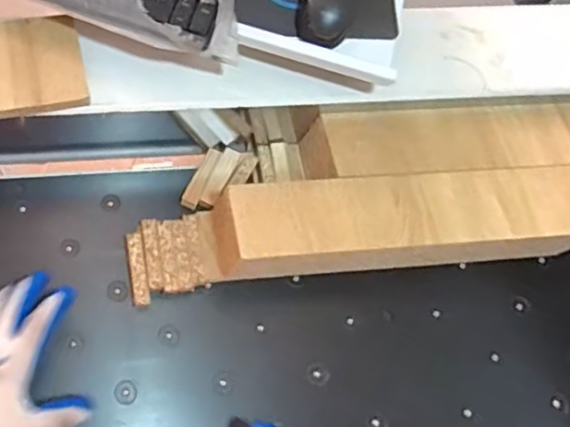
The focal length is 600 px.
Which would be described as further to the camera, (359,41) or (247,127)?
(247,127)

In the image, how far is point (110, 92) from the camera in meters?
0.57

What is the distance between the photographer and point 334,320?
69.6 centimetres

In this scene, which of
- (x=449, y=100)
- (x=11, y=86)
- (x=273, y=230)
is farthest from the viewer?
(x=449, y=100)

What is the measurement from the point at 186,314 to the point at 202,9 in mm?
314

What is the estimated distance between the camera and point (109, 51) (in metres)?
0.58

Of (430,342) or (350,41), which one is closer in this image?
(350,41)

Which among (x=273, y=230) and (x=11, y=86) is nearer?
(x=11, y=86)

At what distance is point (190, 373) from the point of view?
62.7cm

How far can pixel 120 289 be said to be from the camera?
62.4 centimetres

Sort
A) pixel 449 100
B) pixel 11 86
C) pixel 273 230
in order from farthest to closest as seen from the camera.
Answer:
pixel 449 100, pixel 273 230, pixel 11 86

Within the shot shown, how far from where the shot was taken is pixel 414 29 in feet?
2.34

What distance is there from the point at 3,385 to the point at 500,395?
504 mm

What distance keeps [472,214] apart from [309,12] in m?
0.26

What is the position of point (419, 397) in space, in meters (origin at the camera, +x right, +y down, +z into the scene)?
(0.123, 0.179, 0.699)

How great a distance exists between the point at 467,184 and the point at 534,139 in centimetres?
10.2

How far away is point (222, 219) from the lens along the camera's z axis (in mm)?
671

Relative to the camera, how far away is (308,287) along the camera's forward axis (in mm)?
704

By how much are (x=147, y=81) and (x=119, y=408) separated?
324 mm

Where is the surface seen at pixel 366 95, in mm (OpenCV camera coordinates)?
(80, -131, 673)

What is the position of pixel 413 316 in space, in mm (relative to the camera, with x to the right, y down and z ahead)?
(124, 103, 722)

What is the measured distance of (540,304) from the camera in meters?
0.78

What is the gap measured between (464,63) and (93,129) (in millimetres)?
423
